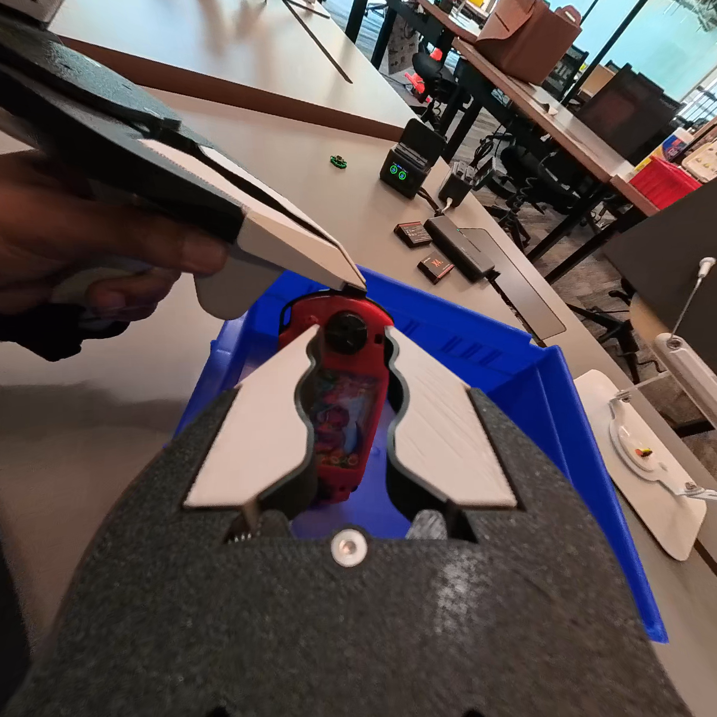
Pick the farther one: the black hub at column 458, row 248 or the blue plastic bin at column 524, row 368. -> The black hub.
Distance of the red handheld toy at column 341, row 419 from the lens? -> 6.8 inches.
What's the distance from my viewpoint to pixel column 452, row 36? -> 69.6 inches.
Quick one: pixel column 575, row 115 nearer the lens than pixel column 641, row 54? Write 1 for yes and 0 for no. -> 1
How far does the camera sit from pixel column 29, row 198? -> 4.4 inches.
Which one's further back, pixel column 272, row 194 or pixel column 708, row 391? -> Pixel column 708, row 391.
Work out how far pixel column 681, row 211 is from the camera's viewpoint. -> 12.7 inches.
